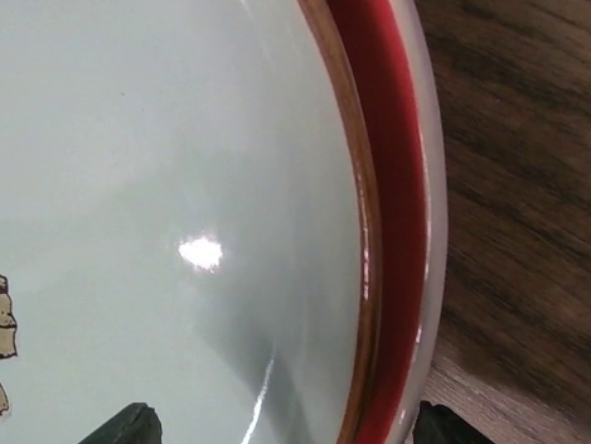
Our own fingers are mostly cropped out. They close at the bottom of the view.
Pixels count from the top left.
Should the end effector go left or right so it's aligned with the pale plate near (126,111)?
left

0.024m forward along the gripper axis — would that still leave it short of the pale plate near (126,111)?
yep

